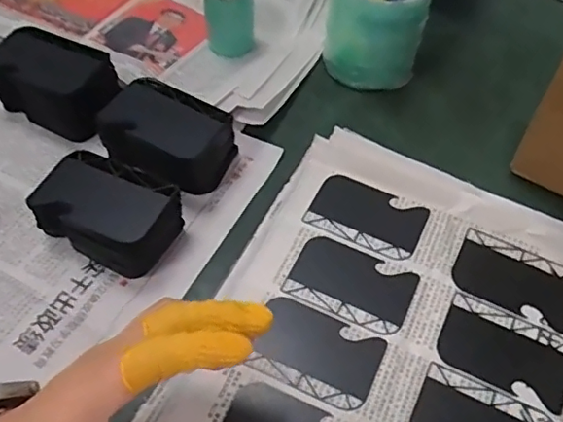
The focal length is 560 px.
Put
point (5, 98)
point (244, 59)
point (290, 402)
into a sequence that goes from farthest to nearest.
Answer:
point (244, 59)
point (5, 98)
point (290, 402)

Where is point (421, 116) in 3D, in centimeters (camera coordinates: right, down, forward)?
(12.0, -8.1, 47.6)

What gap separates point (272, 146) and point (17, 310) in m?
0.216

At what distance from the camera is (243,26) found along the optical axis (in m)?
0.498

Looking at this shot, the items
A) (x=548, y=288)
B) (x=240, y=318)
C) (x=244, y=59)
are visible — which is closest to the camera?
(x=240, y=318)

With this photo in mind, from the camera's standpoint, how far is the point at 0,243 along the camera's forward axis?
401mm

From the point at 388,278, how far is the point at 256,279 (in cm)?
9.2

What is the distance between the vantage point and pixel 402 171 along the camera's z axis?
1.416ft

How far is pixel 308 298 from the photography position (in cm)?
37.8

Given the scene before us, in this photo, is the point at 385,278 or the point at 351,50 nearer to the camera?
the point at 385,278

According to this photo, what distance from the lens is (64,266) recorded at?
394mm

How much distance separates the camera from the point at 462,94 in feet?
1.611

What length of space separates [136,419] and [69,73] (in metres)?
0.254

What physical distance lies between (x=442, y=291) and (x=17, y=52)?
1.169 feet

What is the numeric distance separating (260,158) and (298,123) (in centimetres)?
4.8

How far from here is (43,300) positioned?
0.378 m

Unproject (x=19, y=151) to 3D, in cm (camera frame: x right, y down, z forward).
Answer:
(-20.1, -4.6, 44.1)

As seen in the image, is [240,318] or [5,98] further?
[5,98]

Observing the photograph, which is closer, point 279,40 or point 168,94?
point 168,94

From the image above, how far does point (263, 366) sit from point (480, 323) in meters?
0.149

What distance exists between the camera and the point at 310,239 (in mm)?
403

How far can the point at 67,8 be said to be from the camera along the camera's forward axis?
50.7cm

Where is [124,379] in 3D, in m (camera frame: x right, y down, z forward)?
(-0.066, 0.071, 0.238)
